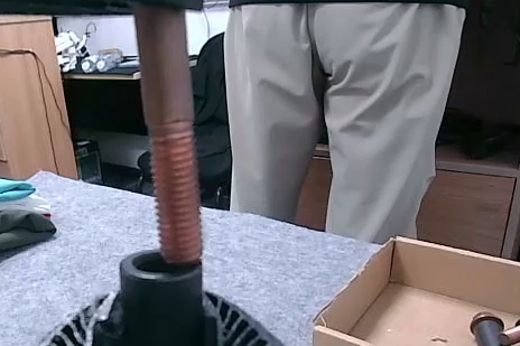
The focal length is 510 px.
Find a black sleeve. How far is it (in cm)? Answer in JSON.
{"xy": [160, 338], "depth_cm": 11.5}
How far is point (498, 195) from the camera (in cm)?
106.4
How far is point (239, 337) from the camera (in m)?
0.108
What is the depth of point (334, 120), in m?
0.745
